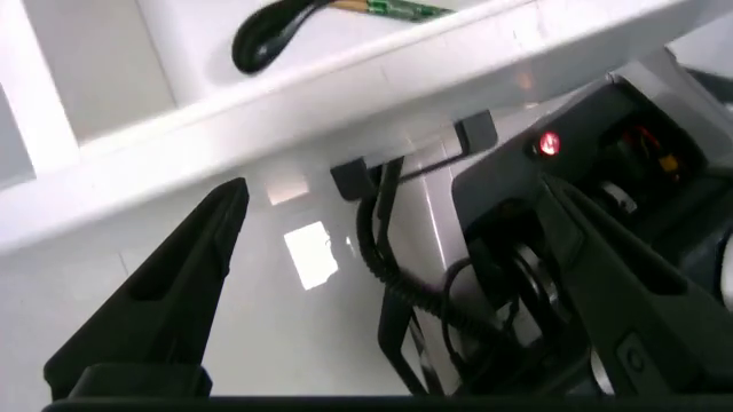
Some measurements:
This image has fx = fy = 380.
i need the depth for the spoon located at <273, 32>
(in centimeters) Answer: approximately 27.1 cm
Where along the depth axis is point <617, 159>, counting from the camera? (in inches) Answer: approximately 18.6 in
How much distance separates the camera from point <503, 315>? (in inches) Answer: approximately 16.8 in
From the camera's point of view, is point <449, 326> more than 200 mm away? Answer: yep
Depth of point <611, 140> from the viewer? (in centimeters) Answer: approximately 45.1 cm
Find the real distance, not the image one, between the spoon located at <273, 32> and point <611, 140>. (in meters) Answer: approximately 0.412 m
